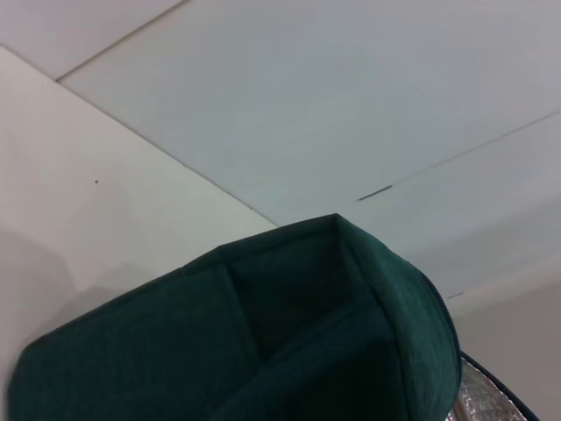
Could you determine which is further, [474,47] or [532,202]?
[532,202]

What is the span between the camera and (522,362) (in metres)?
1.294

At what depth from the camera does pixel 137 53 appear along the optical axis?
0.354m

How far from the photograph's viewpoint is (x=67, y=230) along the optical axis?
1.005 feet

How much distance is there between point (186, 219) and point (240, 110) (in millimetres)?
100

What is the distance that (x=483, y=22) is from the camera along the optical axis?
0.401 metres

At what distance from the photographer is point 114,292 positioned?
0.321 meters

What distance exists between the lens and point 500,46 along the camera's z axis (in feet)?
1.417

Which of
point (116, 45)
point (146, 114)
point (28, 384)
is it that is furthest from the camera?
point (146, 114)

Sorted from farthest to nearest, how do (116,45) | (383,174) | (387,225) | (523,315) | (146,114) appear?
(523,315) > (387,225) > (383,174) > (146,114) > (116,45)

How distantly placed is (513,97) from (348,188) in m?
0.188

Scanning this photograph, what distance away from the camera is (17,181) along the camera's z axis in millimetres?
288

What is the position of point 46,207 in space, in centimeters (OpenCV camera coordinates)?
(-12.7, -0.3, 29.9)

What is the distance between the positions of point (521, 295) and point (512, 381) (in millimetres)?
209

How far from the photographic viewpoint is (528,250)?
99.0cm

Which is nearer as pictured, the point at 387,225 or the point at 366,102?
the point at 366,102

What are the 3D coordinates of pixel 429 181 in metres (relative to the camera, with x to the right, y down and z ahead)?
(0.181, -0.037, 0.630)

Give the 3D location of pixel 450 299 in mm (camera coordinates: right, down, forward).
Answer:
(396, 196, 1209)

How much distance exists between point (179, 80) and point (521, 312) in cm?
119.7

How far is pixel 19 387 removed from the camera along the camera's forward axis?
229 millimetres

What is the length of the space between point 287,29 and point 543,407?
1234 millimetres

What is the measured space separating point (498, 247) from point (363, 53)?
2.134ft

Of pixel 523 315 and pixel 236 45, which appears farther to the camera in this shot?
pixel 523 315
